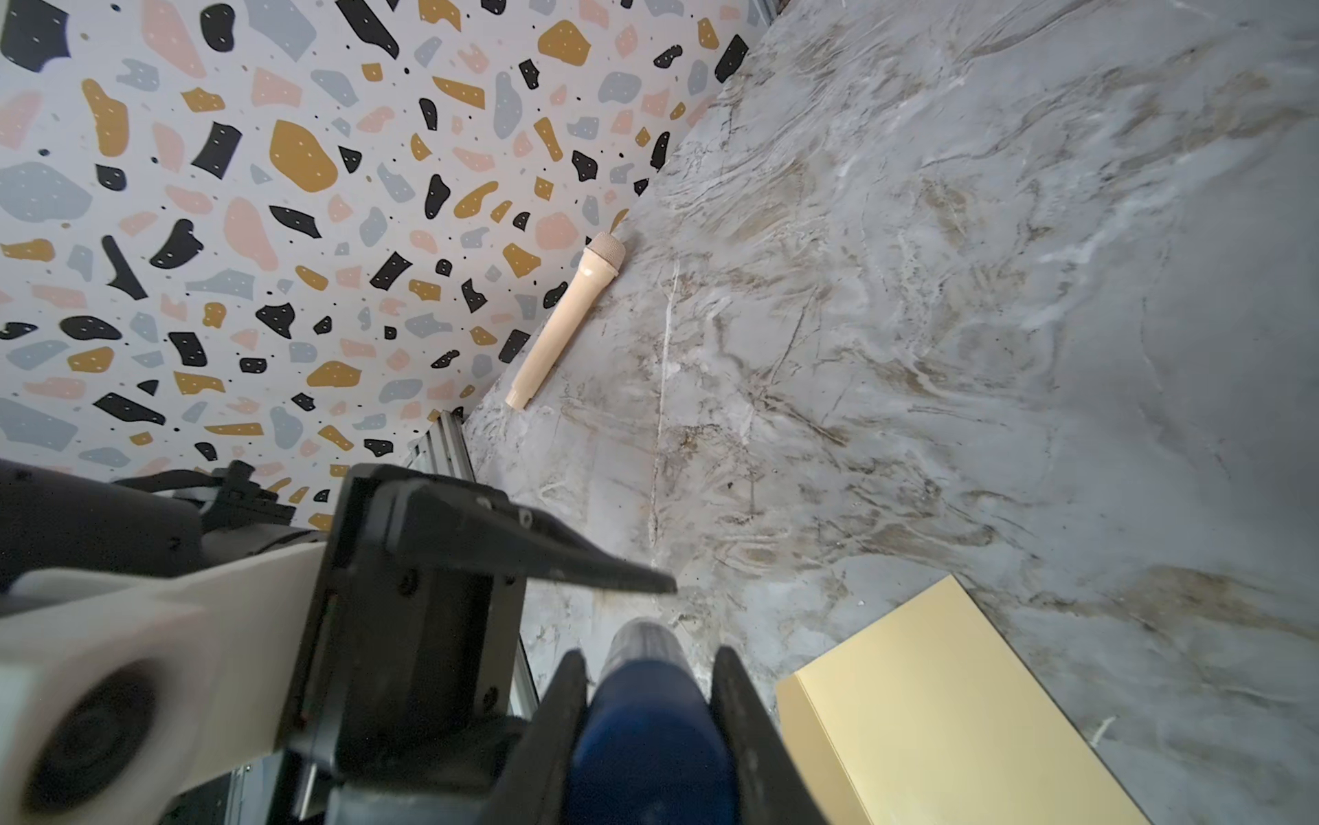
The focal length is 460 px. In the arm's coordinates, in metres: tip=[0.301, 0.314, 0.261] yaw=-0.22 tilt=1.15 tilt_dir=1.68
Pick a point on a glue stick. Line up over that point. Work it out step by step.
Glue stick: pixel (650, 713)
Where the gripper would land: (644, 672)
Offset right in the image: about 0.018 m
Offset up in the image: about -0.007 m
Image right, in the arm's axes = (cos(yaw), sin(yaw)) = (cos(-0.22), sin(-0.22)) = (0.976, -0.218)
Image up, in the arm's axes = (-sin(yaw), cos(yaw)) = (0.218, 0.976)
Move = offset right * image right + offset up * image up = 0.018 * (0.976, -0.218) + (-0.007) * (0.218, 0.976) = (0.016, -0.011) m
Target = tip + move = (0.301, 0.314) + (0.016, -0.011) = (0.317, 0.303) m
Length of the move = sqrt(0.016^2 + (-0.011)^2) = 0.019 m
Lined up before moving (within 0.02 m)? 0.019 < 0.02, so yes
